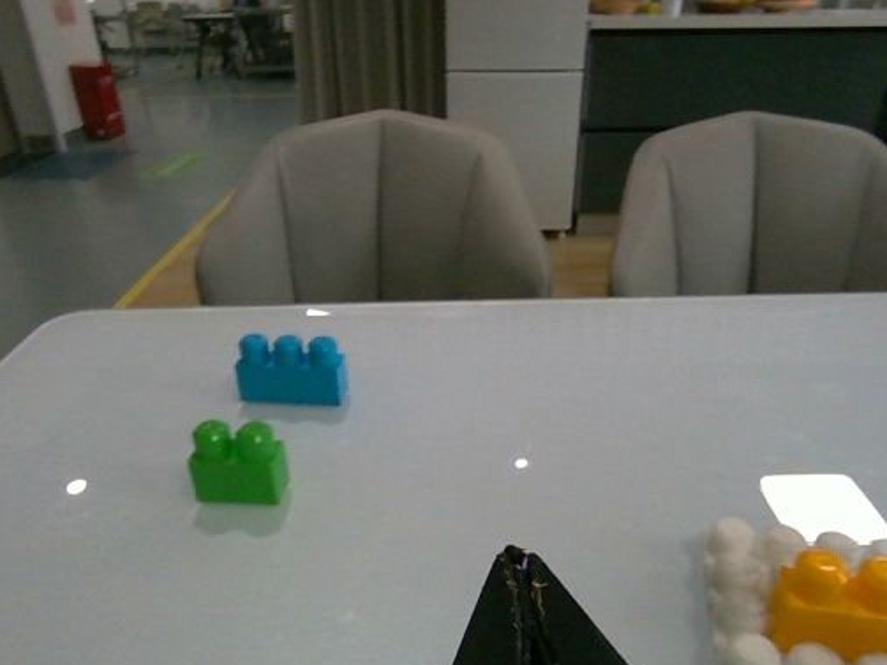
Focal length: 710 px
The longest measurement of the block at (288, 374) is around 10 centimetres.
The range from the camera to the block at (288, 374) is 63 centimetres.
The physical width of the block at (288, 374) comes out to 6 centimetres.
